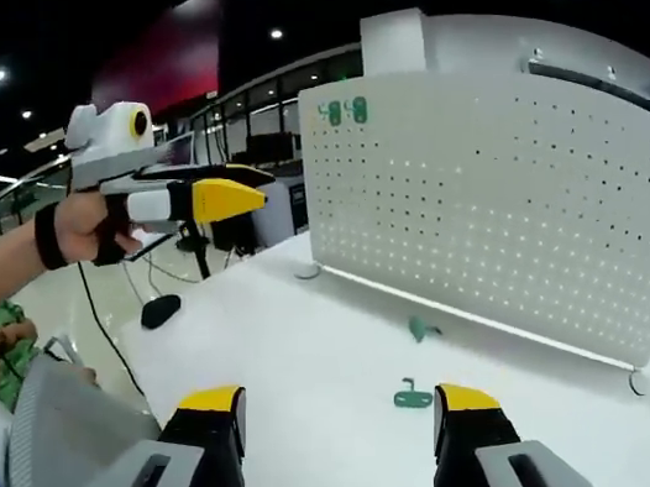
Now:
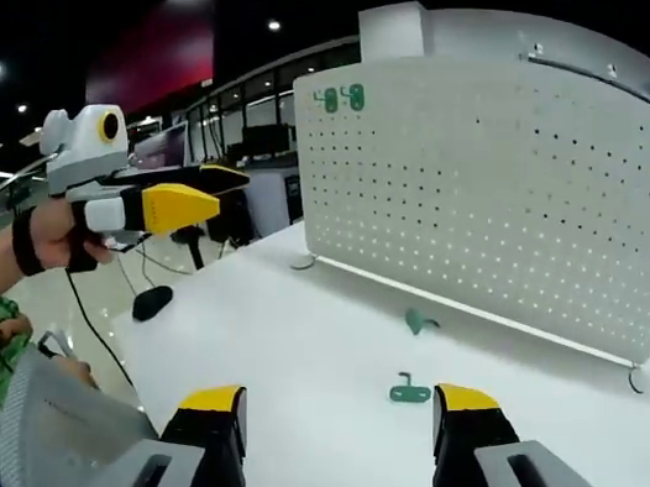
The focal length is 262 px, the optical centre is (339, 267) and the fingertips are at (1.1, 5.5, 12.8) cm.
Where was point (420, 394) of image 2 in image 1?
[423, 400]
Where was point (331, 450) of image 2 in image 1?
[335, 454]
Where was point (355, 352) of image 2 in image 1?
[359, 360]
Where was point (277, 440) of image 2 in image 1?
[279, 443]
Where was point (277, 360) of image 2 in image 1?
[282, 366]
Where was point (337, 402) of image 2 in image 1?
[341, 408]
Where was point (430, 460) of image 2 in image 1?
[432, 462]
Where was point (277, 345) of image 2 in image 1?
[283, 352]
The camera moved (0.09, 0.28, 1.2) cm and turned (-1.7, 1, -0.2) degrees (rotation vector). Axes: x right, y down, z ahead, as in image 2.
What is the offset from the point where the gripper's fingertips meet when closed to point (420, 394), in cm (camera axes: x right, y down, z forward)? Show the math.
Match in image 1: (423, 400)
Lens distortion: too large to triangulate
Depth ≈ 24.6 cm
Right of the camera ≈ 8.7 cm
Down from the camera ≈ 13.6 cm
Offset = (right, down, depth) - fingertips = (8.7, 13.6, 24.6) - (1.1, 5.5, 12.8) = (7.6, 8.1, 11.8) cm
Would closing now pinch that exact spot? no
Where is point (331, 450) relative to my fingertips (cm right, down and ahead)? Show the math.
Match in image 1: (335, 454)
Lens distortion: too large to triangulate
Depth ≈ 20.8 cm
Right of the camera ≈ -0.7 cm
Down from the camera ≈ 17.8 cm
Offset = (right, down, depth) - fingertips = (-0.7, 17.8, 20.8) - (1.1, 5.5, 12.8) = (-1.8, 12.3, 8.0) cm
Would closing now pinch that exact spot? no
